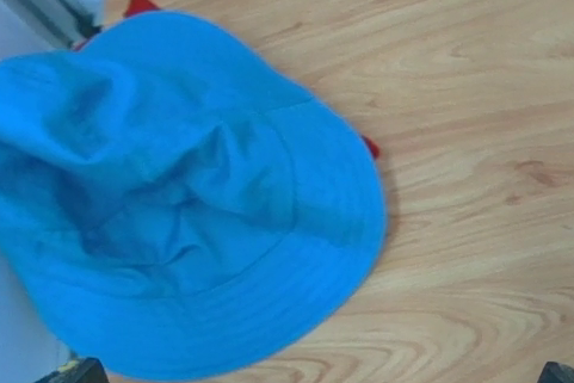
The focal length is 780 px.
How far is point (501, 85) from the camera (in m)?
0.456
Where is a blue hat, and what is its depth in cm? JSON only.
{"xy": [162, 177], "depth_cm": 39.7}
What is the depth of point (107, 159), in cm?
37.5
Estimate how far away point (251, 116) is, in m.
0.412
